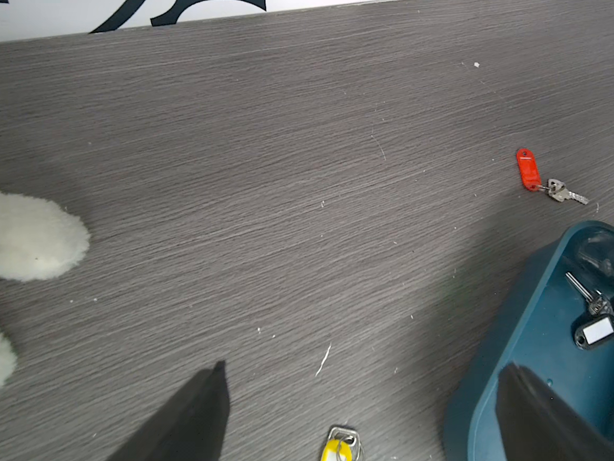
<question>How much space is there between your fingertips and the red-tagged key?</question>
<answer>387 millimeters</answer>
